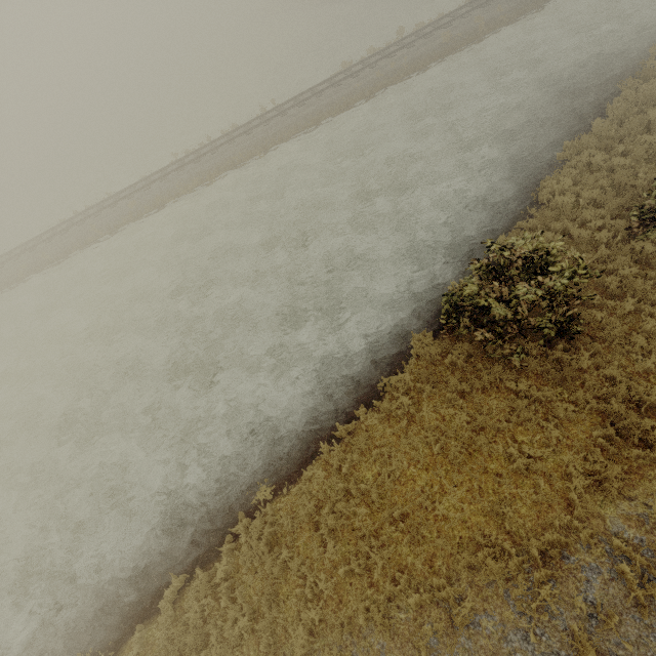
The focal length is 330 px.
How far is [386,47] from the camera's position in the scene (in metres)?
24.1

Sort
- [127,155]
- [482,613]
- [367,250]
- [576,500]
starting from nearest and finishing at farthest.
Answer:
[482,613]
[576,500]
[367,250]
[127,155]

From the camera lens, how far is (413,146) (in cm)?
1680

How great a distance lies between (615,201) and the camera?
9.45 m

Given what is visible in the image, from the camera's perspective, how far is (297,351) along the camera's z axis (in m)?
11.4

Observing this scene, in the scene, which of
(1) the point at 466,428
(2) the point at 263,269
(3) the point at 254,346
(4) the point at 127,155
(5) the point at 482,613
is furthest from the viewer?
(4) the point at 127,155

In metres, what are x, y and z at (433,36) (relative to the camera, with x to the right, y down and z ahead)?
(7.25, -20.13, 22.64)

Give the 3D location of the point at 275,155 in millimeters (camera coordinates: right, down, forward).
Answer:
(-3588, -11741, 22297)

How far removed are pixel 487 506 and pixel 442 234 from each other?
912cm

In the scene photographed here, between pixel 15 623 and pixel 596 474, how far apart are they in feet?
50.0

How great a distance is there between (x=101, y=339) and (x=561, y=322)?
18.7 metres

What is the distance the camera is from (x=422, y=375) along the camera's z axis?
27.6ft

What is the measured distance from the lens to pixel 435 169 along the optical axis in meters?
14.9

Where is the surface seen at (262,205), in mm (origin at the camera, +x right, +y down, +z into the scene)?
(-3715, -6990, 18719)

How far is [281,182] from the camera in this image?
64.2ft

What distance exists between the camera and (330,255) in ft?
45.7

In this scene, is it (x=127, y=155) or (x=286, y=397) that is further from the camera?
(x=127, y=155)

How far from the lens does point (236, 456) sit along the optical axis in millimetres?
9766

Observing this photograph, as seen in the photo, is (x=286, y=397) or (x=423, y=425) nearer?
(x=423, y=425)

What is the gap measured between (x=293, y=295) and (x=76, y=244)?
66.4 feet

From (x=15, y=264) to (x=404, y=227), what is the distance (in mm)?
28505

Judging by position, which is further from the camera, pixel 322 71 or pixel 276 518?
pixel 322 71
